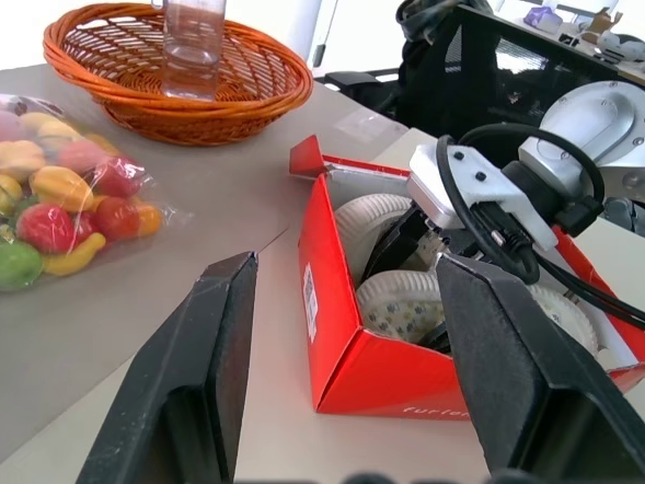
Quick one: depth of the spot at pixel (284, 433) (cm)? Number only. 23.4
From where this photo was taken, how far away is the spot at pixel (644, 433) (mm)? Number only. 59
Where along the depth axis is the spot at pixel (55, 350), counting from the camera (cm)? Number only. 23.7
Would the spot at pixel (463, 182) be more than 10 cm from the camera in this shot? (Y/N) Y
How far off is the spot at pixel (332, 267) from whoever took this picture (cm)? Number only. 25.1
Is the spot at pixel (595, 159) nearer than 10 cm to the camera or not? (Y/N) N
